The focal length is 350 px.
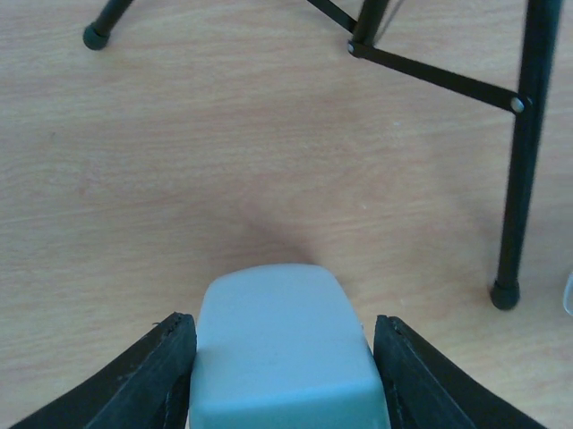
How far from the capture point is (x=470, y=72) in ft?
1.038

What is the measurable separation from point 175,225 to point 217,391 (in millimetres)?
211

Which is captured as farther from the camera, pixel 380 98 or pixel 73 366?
pixel 380 98

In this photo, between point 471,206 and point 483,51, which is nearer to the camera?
point 471,206

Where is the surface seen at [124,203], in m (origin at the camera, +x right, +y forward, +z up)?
(-0.125, 0.275, 0.007)

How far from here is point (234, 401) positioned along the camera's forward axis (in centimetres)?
7.1

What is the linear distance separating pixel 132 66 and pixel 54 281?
18.9 cm

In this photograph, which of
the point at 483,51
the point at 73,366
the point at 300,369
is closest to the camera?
the point at 300,369

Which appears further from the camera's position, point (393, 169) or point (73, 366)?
point (393, 169)

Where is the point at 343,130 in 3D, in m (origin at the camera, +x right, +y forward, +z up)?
(0.051, 0.297, 0.070)

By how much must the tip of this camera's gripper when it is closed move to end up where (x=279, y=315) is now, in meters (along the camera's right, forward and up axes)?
(-0.002, 0.021, 0.000)

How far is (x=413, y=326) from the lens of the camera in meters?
0.259

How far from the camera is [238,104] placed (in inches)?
11.81

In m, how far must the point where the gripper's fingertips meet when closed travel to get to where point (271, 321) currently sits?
0.015

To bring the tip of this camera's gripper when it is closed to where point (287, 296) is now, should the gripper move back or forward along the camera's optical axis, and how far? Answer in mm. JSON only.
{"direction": "forward", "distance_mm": 47}

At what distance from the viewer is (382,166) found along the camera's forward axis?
29.0 centimetres

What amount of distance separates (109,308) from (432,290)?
0.242m

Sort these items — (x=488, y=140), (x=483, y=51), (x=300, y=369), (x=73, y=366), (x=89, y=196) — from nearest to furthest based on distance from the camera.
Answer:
(x=300, y=369) → (x=73, y=366) → (x=89, y=196) → (x=488, y=140) → (x=483, y=51)

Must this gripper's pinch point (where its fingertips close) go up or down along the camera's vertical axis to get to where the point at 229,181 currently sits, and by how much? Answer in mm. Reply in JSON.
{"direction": "up", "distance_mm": 58}

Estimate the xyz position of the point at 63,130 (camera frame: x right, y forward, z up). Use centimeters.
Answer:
(-18.3, 28.8, 6.7)

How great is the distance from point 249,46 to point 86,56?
14.4cm

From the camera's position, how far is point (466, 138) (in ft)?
0.984

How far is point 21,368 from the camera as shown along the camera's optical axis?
0.794 feet

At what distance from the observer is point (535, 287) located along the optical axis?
0.270 m

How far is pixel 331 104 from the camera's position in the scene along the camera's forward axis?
11.94 inches

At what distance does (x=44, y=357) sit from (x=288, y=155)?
23.2cm

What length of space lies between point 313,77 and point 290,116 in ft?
0.146
